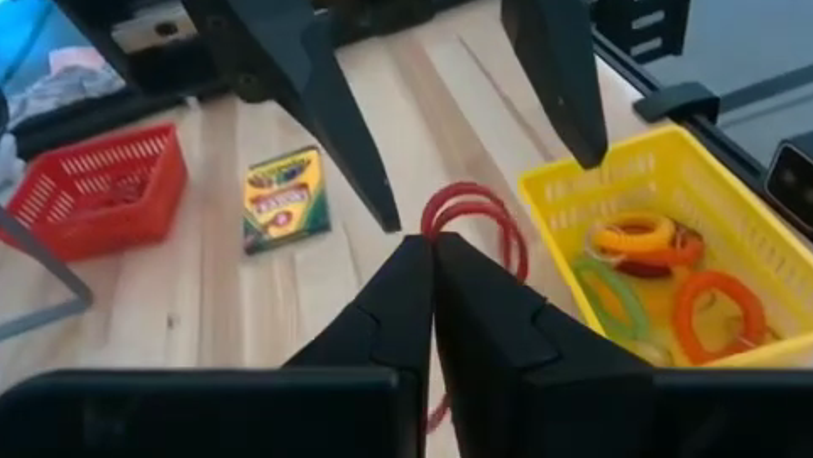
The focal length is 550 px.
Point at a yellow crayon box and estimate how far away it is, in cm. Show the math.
Location: (286, 207)
Edges: (243, 205), (324, 193)
Span in the image = √((324 − 243)² + (205 − 193)²) = 82 px
Actual span ≈ 7.4 cm
Depth = focal length × actual span / span in the image = 550 × 7.4 / 82 = 49.6 cm
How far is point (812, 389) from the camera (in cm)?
3.5
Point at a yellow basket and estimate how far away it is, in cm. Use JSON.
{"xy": [658, 174], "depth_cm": 36.1}
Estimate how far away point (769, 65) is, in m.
1.671
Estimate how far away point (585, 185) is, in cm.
36.0
